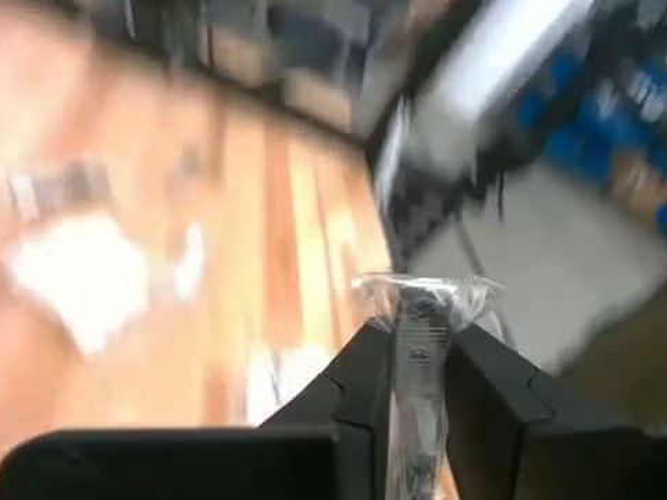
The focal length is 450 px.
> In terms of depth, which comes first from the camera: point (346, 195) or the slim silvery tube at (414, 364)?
The slim silvery tube at (414, 364).
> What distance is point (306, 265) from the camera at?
Around 49.9 cm.
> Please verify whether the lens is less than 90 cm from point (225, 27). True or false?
True.
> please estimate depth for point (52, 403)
Around 29.1 cm.
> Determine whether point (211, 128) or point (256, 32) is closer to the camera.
Point (211, 128).
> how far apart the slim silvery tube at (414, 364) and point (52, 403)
Around 28.3 cm.
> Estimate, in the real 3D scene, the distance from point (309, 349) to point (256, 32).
Around 50.1 cm.
